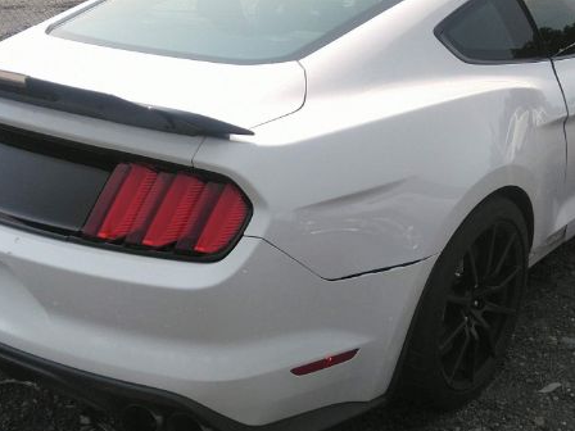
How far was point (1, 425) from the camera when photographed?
2.72 m

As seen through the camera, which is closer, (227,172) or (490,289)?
(227,172)

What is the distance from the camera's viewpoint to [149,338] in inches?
78.4

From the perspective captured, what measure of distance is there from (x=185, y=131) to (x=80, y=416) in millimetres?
1309

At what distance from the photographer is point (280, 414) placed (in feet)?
6.88

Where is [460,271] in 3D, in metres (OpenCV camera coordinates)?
(0.55, 0.18, 2.59)

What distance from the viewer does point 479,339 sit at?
9.13 ft

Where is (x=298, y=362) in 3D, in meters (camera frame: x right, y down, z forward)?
(0.03, 0.37, 2.06)

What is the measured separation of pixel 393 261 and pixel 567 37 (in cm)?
162

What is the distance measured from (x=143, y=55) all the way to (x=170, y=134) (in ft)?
2.36

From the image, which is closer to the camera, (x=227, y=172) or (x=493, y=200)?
(x=227, y=172)

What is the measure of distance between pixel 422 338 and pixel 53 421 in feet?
4.17

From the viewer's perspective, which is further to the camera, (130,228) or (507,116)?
(507,116)

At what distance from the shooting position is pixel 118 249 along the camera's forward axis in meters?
2.00

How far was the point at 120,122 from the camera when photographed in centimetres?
198

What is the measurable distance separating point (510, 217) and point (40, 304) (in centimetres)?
153

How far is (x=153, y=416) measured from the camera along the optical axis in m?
2.07

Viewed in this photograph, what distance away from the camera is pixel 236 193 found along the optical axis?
1919 mm

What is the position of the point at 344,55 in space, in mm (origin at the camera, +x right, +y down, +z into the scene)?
(169, -470, 2422)

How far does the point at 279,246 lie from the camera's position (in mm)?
1935

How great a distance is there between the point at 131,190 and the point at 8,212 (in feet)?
1.33
